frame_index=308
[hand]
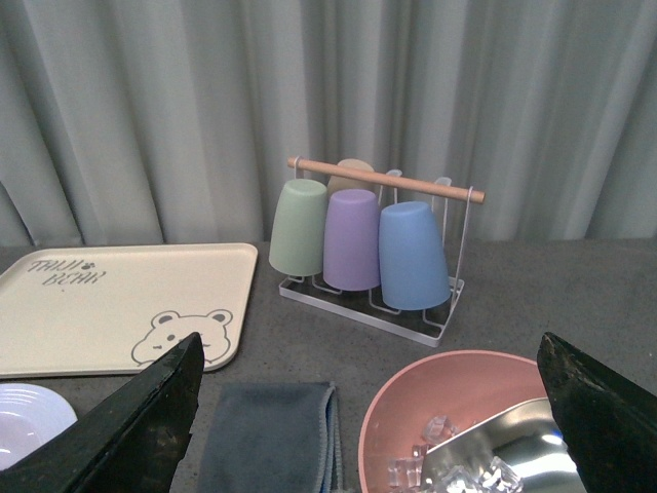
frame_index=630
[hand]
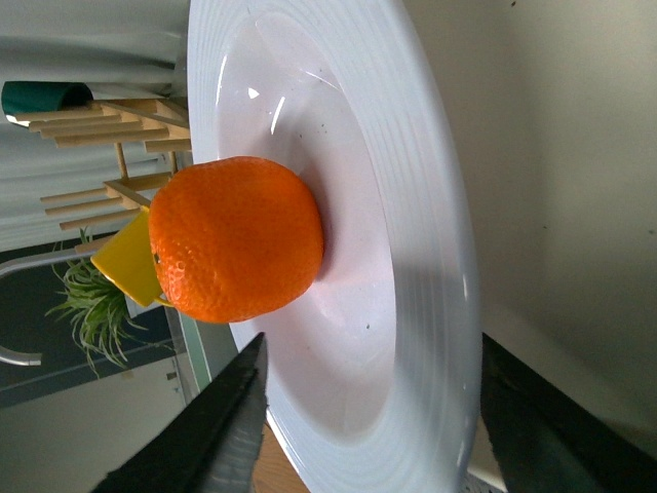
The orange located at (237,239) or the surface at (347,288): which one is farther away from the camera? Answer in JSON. {"answer": "surface at (347,288)"}
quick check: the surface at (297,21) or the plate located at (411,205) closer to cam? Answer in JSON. {"answer": "plate located at (411,205)"}
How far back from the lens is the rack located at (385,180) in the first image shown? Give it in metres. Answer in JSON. {"answer_m": 0.481}
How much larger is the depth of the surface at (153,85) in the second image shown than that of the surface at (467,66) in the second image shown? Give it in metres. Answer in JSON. {"answer_m": 0.452}
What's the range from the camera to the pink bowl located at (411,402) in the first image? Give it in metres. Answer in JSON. {"answer_m": 0.332}
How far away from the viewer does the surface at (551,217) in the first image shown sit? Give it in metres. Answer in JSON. {"answer_m": 0.709}
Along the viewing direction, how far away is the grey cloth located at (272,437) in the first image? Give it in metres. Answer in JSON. {"answer_m": 0.375}
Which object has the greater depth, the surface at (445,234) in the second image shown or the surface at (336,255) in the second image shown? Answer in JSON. {"answer": "surface at (336,255) in the second image shown"}
